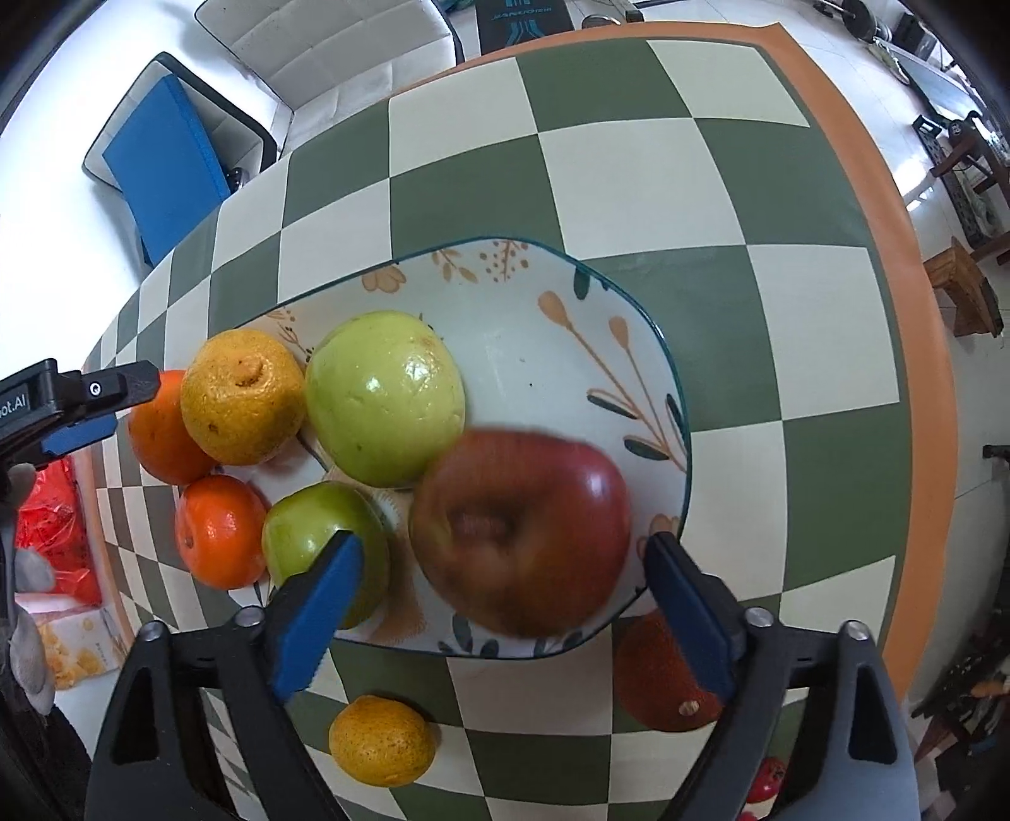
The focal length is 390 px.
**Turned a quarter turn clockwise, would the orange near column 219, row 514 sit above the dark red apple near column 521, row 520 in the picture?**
yes

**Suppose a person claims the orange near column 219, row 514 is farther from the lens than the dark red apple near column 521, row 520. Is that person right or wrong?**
right

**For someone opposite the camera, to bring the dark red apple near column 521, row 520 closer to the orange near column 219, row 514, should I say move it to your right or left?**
right

